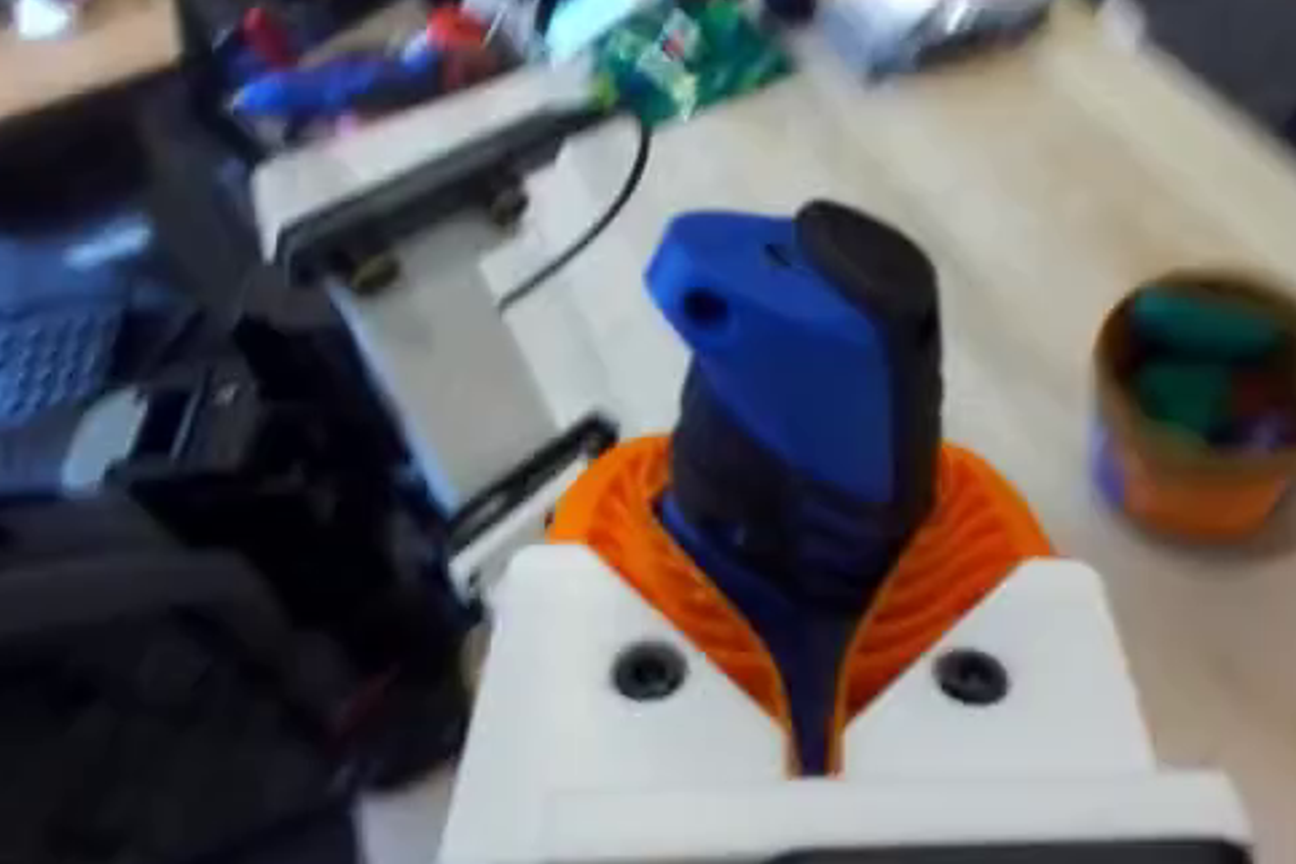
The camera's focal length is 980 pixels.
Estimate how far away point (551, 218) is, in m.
0.85
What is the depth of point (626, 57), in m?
0.96
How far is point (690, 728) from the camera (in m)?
0.11
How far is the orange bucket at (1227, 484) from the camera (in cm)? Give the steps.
True size ≈ 15.9 cm
Opposite edges: (1228, 272), (1228, 543)
Size in the image = 543 - 272 = 271 px
Distance from the camera = focal length * true size / size in the image = 980 * 15.9 / 271 = 57.5 cm
